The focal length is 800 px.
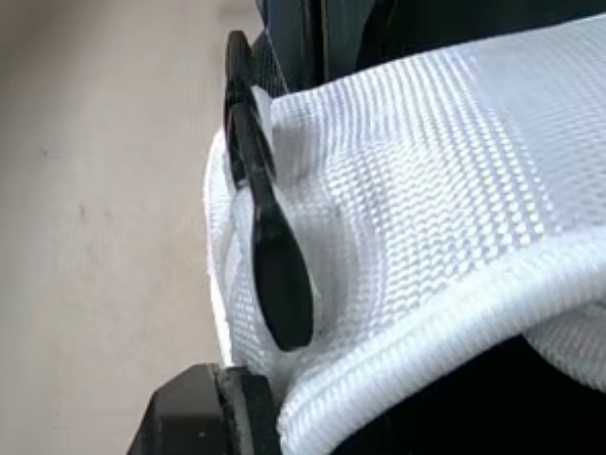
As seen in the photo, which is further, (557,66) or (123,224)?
(123,224)

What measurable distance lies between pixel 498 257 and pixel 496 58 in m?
0.05

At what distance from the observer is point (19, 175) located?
0.19 meters

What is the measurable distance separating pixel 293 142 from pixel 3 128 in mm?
128

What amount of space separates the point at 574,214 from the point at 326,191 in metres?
0.03

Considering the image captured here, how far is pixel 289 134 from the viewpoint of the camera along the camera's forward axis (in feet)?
0.35

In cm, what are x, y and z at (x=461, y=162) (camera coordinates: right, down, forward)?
(1.6, -0.7, 8.9)

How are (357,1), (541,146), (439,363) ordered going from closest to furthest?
1. (439,363)
2. (541,146)
3. (357,1)

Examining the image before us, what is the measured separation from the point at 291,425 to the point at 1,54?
0.633ft

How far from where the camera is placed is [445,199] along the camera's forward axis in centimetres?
8.4

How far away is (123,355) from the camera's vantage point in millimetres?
154

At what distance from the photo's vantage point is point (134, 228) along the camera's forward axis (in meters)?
0.17

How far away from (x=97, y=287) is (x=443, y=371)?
4.40 inches

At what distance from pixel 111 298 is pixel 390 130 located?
0.277 feet

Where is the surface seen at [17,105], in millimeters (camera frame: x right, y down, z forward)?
(-77, -33, 209)

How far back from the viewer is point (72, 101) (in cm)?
20.7

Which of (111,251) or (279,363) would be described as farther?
(111,251)

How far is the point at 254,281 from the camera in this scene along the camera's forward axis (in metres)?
0.08

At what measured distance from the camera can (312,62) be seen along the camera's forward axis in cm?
15.1

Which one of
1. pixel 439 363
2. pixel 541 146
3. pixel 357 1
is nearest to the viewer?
pixel 439 363

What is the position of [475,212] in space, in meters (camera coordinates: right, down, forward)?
(0.016, -0.001, 0.081)

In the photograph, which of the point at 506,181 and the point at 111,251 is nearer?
the point at 506,181

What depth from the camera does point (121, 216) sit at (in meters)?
0.18
